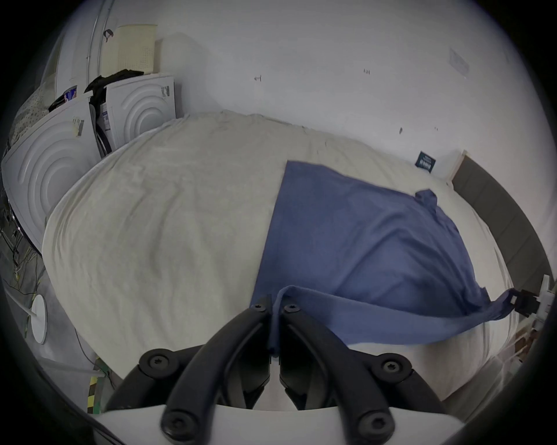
Let me know the depth of point <215, 300>. Use cm.
17.2
Let me know the depth of the shirt at <355, 241>. Use cm.
26.0
depth from camera for point <198, 312>
Use cm.
15.7
Point <304, 91> — depth, in cm?
78.5
Do you think point <303, 268> or point <382, 193> is closer to the camera?
point <303, 268>
Is point <355, 155> less than 100 cm away from where the picture was taken?
Yes
From this vantage point, how far off is point <322, 147>, in cm?
58.2
Between the shirt at <355, 241> and point <303, 268>, how far is it, in cm?
10.9
